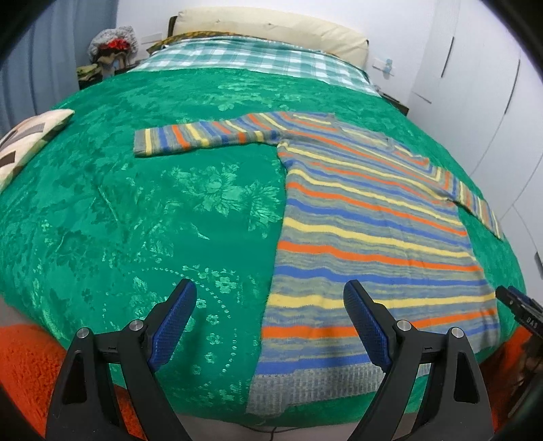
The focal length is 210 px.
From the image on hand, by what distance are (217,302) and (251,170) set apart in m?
0.17

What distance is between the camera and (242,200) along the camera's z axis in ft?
0.71

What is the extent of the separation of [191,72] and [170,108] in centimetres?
56.5

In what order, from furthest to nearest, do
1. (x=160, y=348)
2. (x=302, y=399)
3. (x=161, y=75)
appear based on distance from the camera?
(x=161, y=75) → (x=302, y=399) → (x=160, y=348)

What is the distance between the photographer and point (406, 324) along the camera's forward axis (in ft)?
0.22

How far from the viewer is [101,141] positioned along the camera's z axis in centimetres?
26.5

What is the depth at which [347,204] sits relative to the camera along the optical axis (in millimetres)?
235

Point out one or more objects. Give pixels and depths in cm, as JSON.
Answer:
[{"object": "green bedspread", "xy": [135, 220], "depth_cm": 17.5}]

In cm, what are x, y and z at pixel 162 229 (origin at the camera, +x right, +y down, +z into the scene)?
(-9.6, 0.4, 17.5)

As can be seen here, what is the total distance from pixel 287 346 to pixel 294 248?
0.279 feet

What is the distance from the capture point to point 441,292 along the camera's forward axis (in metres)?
0.17

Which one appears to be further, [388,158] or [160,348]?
[388,158]

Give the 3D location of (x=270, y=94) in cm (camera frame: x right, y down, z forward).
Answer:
(0.9, -37.5, 51.5)

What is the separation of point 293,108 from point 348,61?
1.38 metres

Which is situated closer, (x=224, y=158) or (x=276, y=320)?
(x=276, y=320)

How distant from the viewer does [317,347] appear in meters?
0.13

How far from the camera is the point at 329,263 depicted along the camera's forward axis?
0.579 feet

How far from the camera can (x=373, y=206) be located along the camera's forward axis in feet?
0.80
